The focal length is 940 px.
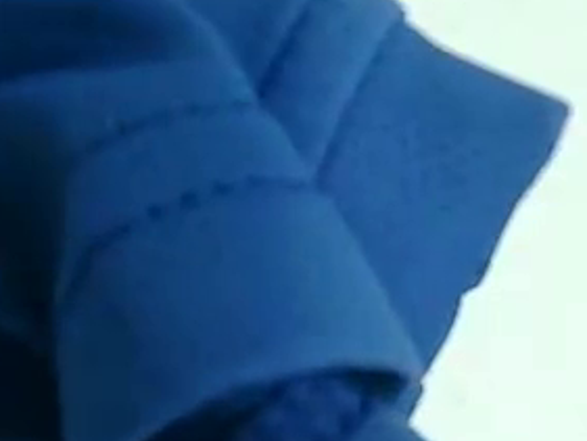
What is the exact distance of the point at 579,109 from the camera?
18.1 cm

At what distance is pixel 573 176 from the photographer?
183 millimetres

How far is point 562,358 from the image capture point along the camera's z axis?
0.187 m

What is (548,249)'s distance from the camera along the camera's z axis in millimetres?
183

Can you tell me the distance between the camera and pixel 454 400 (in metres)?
0.183

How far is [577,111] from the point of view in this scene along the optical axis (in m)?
0.181

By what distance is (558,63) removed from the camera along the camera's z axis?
0.179 m
